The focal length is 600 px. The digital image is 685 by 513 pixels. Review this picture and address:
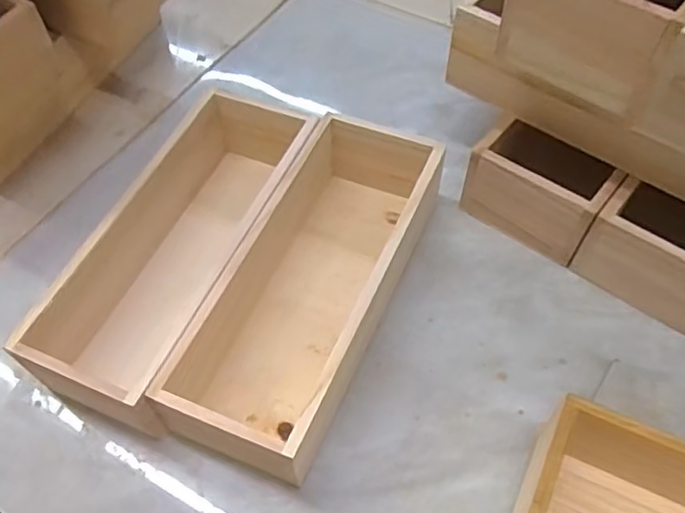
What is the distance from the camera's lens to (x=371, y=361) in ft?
1.397

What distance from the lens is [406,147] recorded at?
47.3 cm

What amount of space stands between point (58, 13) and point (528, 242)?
433 millimetres

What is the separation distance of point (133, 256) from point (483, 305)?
0.890ft

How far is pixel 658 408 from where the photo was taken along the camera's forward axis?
1.297 ft

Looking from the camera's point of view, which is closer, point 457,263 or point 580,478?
point 580,478

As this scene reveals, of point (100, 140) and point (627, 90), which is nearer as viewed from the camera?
point (627, 90)

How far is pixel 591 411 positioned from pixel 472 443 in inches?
3.52

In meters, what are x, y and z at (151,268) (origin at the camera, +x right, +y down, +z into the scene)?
(-0.155, 0.011, 0.481)

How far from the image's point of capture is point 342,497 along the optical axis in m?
0.371

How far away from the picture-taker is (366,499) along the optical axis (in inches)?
14.55

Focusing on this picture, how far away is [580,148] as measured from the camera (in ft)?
1.536

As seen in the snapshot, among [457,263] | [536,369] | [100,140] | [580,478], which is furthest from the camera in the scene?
[100,140]

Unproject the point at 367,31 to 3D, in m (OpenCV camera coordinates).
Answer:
(0.025, -0.237, 0.680)

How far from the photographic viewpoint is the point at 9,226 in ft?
1.696

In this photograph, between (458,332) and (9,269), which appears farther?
(9,269)

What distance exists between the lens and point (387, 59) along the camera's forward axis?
0.655 meters

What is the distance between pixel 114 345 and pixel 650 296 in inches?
15.83

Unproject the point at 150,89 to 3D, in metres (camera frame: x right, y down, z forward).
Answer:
(-0.195, -0.165, 0.621)

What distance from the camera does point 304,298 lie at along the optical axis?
46.4 cm

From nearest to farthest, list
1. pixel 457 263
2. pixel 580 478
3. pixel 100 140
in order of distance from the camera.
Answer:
pixel 580 478 → pixel 457 263 → pixel 100 140

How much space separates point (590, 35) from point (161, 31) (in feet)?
1.560

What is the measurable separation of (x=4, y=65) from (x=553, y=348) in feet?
1.515
